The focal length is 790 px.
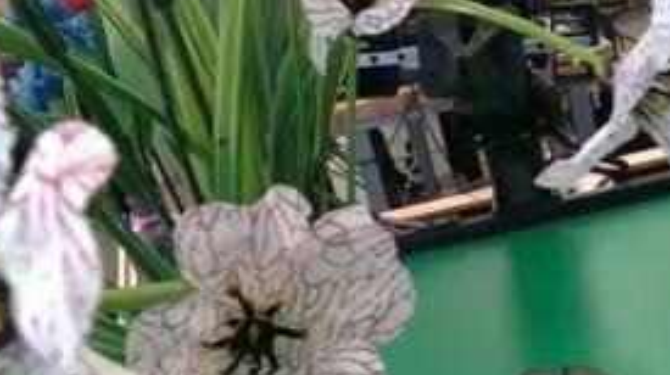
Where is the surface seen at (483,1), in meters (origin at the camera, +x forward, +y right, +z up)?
(0.571, 0.108, 0.132)

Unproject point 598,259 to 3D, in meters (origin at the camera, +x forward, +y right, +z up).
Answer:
(0.602, 0.208, -0.056)

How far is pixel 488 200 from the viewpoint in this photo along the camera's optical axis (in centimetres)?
80.3

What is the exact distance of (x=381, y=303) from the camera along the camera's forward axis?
0.537 ft

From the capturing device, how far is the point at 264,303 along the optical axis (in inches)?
6.47

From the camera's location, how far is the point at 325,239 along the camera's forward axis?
164 mm

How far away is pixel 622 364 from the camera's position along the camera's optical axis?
442 millimetres

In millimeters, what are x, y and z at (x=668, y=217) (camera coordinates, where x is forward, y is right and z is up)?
(637, 282, -24)

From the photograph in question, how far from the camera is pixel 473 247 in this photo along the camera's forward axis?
2.354 feet

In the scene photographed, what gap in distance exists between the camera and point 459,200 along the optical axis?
0.822 m

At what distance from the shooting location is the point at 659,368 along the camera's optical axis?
424 millimetres

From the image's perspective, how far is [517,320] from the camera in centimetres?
54.2
